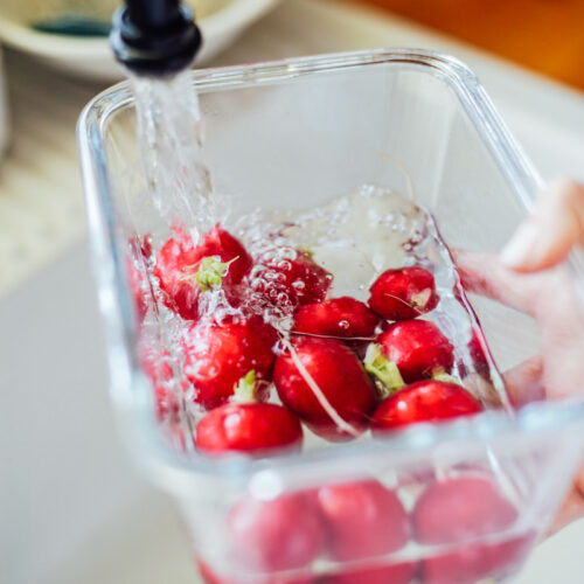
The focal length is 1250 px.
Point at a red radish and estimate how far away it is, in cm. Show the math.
Position in the image: (424, 405)
Endpoints: (373, 415), (472, 396)
Size in pixels = sqrt((472 - 373)**2 + (415 - 396)**2) = 101 px
Physical size ~ 2.9 cm
Distance from the camera = focal length * physical size / size in pixels = 1250 * 2.9 / 101 = 35.9 cm
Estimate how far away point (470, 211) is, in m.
0.42
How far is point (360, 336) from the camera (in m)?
0.40
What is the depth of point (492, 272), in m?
0.40
